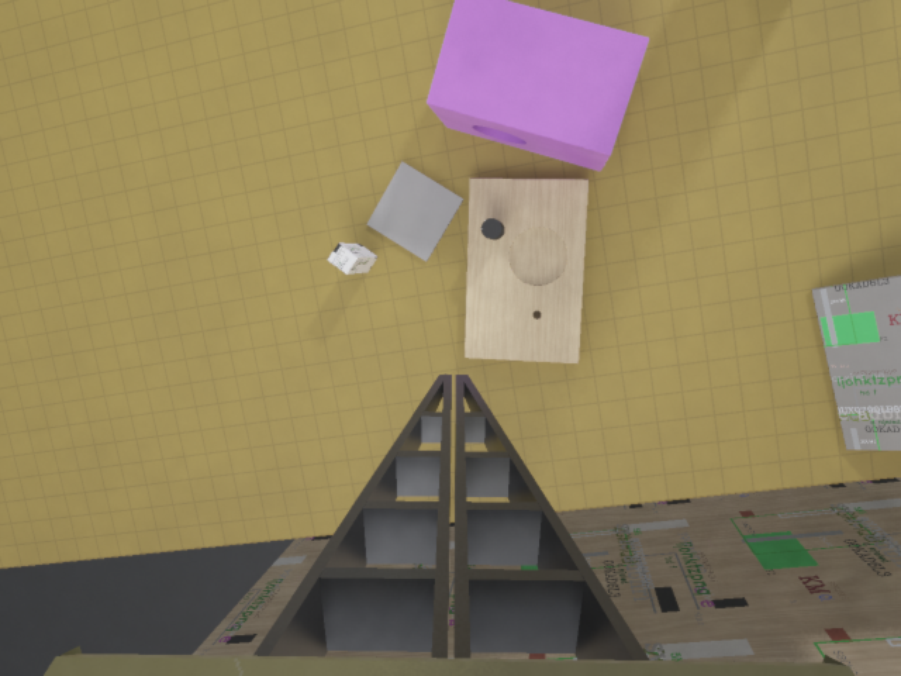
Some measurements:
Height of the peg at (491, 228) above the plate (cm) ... 3.3
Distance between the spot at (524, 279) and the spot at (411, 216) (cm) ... 10.1
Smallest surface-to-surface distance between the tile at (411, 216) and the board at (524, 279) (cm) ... 0.6
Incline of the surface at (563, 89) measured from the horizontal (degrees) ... 0
